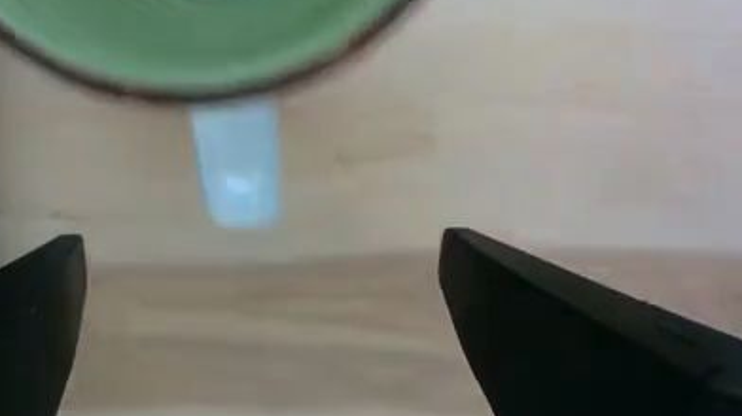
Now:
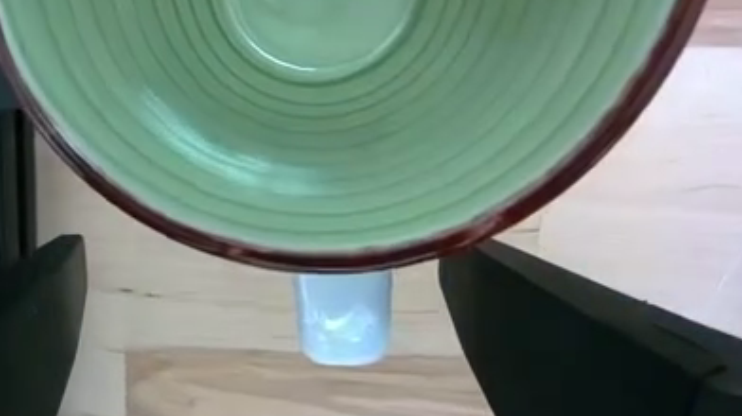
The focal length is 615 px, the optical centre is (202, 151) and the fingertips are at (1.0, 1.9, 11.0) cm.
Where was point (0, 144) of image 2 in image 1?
out of view
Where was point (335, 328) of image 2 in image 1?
[238, 187]
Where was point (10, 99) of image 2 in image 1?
out of view
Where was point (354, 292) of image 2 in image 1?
[248, 144]
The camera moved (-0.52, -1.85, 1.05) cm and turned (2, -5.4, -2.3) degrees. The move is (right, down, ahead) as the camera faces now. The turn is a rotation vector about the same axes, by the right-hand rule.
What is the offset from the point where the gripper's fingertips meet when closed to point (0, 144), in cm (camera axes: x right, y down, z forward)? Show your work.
Match in image 1: out of view, so can't triangulate
Estimated depth ≈ 17.7 cm
Right of the camera = (x - centre x) × depth / focal length = (0 - 202) × 17.7 / 615 = -5.8 cm
Down from the camera = (y - centre y) × depth / focal length = (144 - 151) × 17.7 / 615 = -0.2 cm
Offset = (right, down, depth) - fingertips = (-5.8, -0.2, 17.7) - (1.0, 1.9, 11.0) = (-6.8, -2.1, 6.7) cm
Would closing now pinch that exact spot? no
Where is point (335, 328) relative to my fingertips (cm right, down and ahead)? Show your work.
Match in image 1: (238, 187)
Lens distortion: small
Without the rotation = (238, 187) rotated by (-2, 5.4, 2.3) degrees = (295, 212)
Disparity in y = 212 - 328 = -116 px
Pixels from centre = 212 - 151 = 61 px
Depth = (focal length × move down - pixels from centre × move ahead) / disparity = (615 × (-1.85) - 61 × 1.05) / (-116) = (-1137.75 - 64.05) / (-116) = -1201.8 / (-116) = 10.4 cm
Right of the camera = (x - centre x) × depth / focal length = (335 - 202) × 10.4 / 615 = 2.2 cm
Down from the camera = (y - centre y) × depth / focal length = (328 - 151) × 10.4 / 615 = 3.0 cm
Offset = (right, down, depth) - fingertips = (2.2, 3.0, 10.4) - (1.0, 1.9, 11.0) = (1.2, 1.1, -0.6) cm
Would closing now pinch that exact spot? yes
